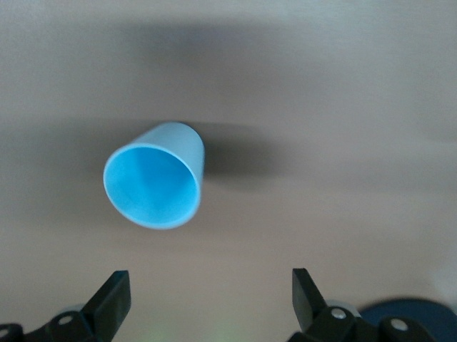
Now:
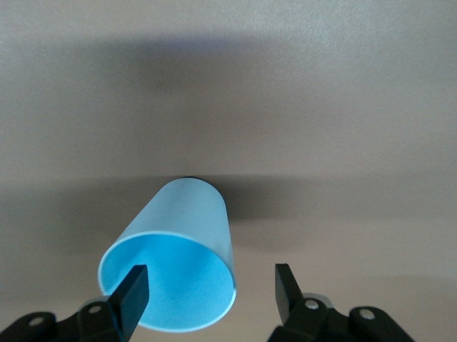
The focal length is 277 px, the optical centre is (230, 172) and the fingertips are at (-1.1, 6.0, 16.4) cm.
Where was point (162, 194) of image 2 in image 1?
[154, 129]
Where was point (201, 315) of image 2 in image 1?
[172, 214]
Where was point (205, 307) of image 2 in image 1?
[176, 208]
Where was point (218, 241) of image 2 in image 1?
[193, 161]
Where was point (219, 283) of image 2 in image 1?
[188, 192]
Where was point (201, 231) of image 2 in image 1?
[181, 151]
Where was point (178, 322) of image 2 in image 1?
[156, 218]
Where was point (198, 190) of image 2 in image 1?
[183, 130]
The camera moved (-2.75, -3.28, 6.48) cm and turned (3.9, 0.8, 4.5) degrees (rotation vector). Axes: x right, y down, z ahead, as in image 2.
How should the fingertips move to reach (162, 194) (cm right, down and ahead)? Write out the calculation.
Same point in image 1: (154, 129)
Lens distortion: small
Corrected for the turn = (154, 129) rotated by (-3.9, -0.8, -4.5) degrees = (148, 154)
Disparity in y = 154 − 194 = -40 px
Pixels from centre = 154 − 172 = -18 px
Depth = (focal length × move down − pixels from centre × move ahead) / disparity = (277 × (-3.28) − (-18) × 6.48) / (-40) = (-908.56 − (-116.64)) / (-40) = -791.92 / (-40) = 19.8 cm
Right of the camera = (x − centre x) × depth / focal length = (162 − 230) × 19.8 / 277 = -4.9 cm
Down from the camera = (y − centre y) × depth / focal length = (194 − 172) × 19.8 / 277 = 1.6 cm
Offset = (right, down, depth) − fingertips = (-4.9, 1.6, 19.8) − (-1.1, 6.0, 16.4) = (-3.8, -4.4, 3.4) cm
Between the fingers? no
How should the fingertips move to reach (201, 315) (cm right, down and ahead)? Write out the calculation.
Same point in image 1: (172, 214)
Lens distortion: small
Corrected for the turn = (172, 214) rotated by (-3.9, -0.8, -4.5) degrees = (171, 238)
Disparity in y = 238 − 315 = -77 px
Pixels from centre = 238 − 172 = 66 px
Depth = (focal length × move down − pixels from centre × move ahead) / disparity = (277 × (-3.28) − 66 × 6.48) / (-77) = (-908.56 − 427.68) / (-77) = -1336.24 / (-77) = 17.4 cm
Right of the camera = (x − centre x) × depth / focal length = (201 − 230) × 17.4 / 277 = -1.8 cm
Down from the camera = (y − centre y) × depth / focal length = (315 − 172) × 17.4 / 277 = 9.0 cm
Offset = (right, down, depth) − fingertips = (-1.8, 9.0, 17.4) − (-1.1, 6.0, 16.4) = (-0.7, 3.0, 1.0) cm
Between the fingers? no
